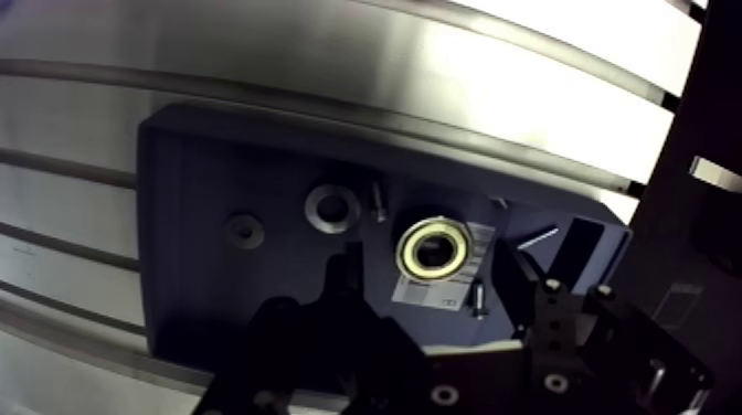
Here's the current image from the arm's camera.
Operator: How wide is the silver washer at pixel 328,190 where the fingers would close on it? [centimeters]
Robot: 2.3 cm, roughly.
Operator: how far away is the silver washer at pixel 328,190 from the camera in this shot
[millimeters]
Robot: That's 174 mm.
